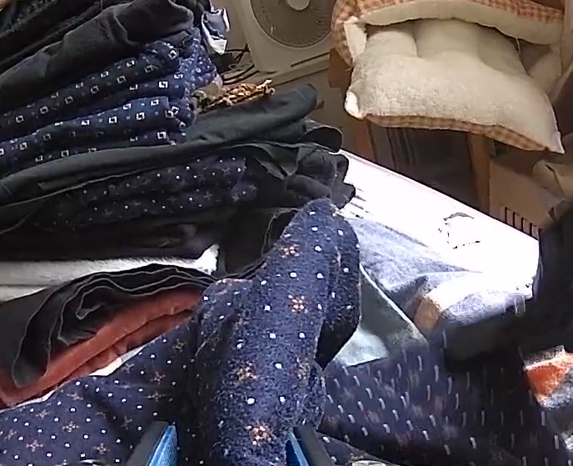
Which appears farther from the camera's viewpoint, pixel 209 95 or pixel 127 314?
pixel 209 95

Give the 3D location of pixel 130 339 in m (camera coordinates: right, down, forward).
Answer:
(-0.102, 0.069, 0.397)

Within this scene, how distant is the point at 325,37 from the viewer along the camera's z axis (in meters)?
1.546

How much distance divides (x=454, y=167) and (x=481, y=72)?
296 millimetres

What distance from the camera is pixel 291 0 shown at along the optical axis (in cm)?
149.9

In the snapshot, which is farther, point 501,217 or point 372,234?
point 501,217

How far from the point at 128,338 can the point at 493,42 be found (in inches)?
31.16

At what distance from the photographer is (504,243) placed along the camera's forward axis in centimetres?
46.1

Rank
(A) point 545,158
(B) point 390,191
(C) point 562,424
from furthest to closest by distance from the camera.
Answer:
(A) point 545,158, (B) point 390,191, (C) point 562,424

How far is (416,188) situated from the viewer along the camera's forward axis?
1.991 feet

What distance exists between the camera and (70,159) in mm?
364

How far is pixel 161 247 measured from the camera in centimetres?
41.6

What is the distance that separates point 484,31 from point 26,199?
823 mm

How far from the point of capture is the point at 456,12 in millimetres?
927

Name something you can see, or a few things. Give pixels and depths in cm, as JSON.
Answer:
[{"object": "navy dotted garment", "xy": [263, 373], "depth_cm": 13.7}]

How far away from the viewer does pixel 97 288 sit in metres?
0.372

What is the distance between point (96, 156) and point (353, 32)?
682 mm

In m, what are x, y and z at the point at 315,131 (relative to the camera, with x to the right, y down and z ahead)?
(0.021, -0.071, 0.433)
